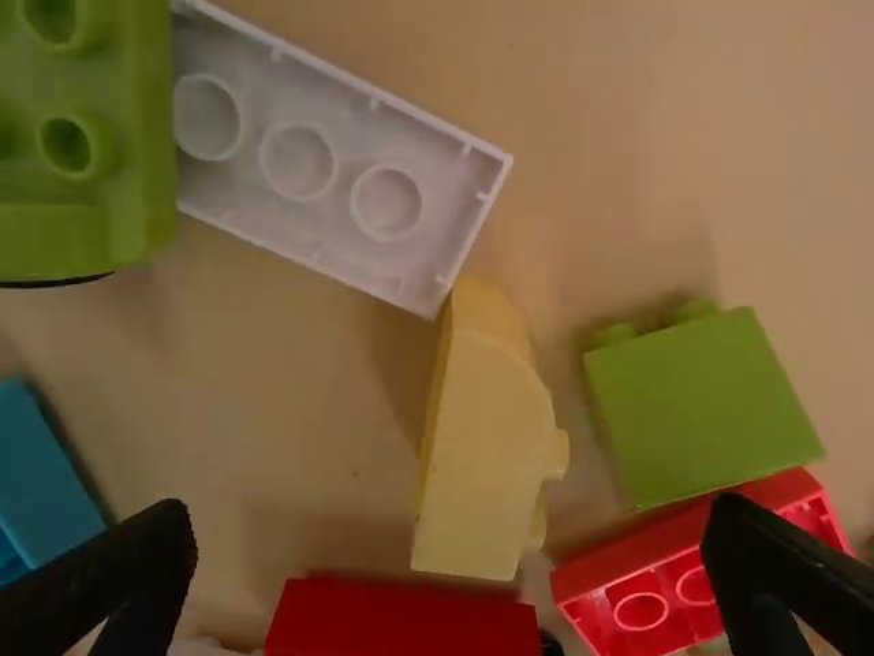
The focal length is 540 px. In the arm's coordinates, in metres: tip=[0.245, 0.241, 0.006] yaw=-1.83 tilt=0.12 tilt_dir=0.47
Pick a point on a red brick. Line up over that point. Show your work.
Red brick: pixel (402, 618)
Spot straight below the gripper: (451, 526)
Error right in the image ≈ -0.014 m
Error up in the image ≈ -0.047 m
Image right, in the arm's axes = (cos(yaw), sin(yaw)) = (cos(-1.83), sin(-1.83)) = (-0.256, -0.967)
Image up, in the arm's axes = (-sin(yaw), cos(yaw)) = (0.967, -0.256)
Move = error right · image right + error up · image up = -0.014 · (-0.256, -0.967) + (-0.047) · (0.967, -0.256) = (-0.042, 0.026) m
Target = tip + move = (0.245, 0.241) + (-0.042, 0.026) = (0.203, 0.267) m
Distance to move = √((-0.042)² + 0.026²) = 0.049 m
Already lined up (within 0.02 m)? 0.049 ≥ 0.02, so no
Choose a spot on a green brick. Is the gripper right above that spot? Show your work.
Green brick: pixel (701, 402)
Spot straight below the gripper: (451, 526)
Error right in the image ≈ 0.044 m
Error up in the image ≈ 0.020 m
Image right, in the arm's axes = (cos(yaw), sin(yaw)) = (cos(-1.83), sin(-1.83)) = (-0.256, -0.967)
Image up, in the arm's axes = (-sin(yaw), cos(yaw)) = (0.967, -0.256)
Move = error right · image right + error up · image up = 0.044 · (-0.256, -0.967) + 0.020 · (0.967, -0.256) = (0.008, -0.048) m
Target = tip + move = (0.245, 0.241) + (0.008, -0.048) = (0.253, 0.193) m
Distance to move = √(0.008² + (-0.048)²) = 0.049 m
Lined up (within 0.02 m)? 0.049 ≥ 0.02, so no
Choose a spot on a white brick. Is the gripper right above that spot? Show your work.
White brick: pixel (321, 159)
Spot straight below the gripper: (451, 526)
Error right in the image ≈ -0.023 m
Error up in the image ≈ 0.062 m
Image right, in the arm's axes = (cos(yaw), sin(yaw)) = (cos(-1.83), sin(-1.83)) = (-0.256, -0.967)
Image up, in the arm's axes = (-sin(yaw), cos(yaw)) = (0.967, -0.256)
Move = error right · image right + error up · image up = -0.023 · (-0.256, -0.967) + 0.062 · (0.967, -0.256) = (0.066, 0.006) m
Target = tip + move = (0.245, 0.241) + (0.066, 0.006) = (0.311, 0.247) m
Distance to move = √(0.066² + 0.006²) = 0.066 m
Lined up (within 0.02 m)? 0.066 ≥ 0.02, so no
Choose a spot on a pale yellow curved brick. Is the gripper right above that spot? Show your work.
Pale yellow curved brick: pixel (480, 444)
Spot straight below the gripper: (451, 526)
Error right in the image ≈ 0.006 m
Error up in the image ≈ 0.018 m
Image right, in the arm's axes = (cos(yaw), sin(yaw)) = (cos(-1.83), sin(-1.83)) = (-0.256, -0.967)
Image up, in the arm's axes = (-sin(yaw), cos(yaw)) = (0.967, -0.256)
Move = error right · image right + error up · image up = 0.006 · (-0.256, -0.967) + 0.018 · (0.967, -0.256) = (0.016, -0.010) m
Target = tip + move = (0.245, 0.241) + (0.016, -0.010) = (0.261, 0.231) m
Distance to move = √(0.016² + (-0.010)²) = 0.019 m
Lined up (within 0.02 m)? 0.019 < 0.02, so yes
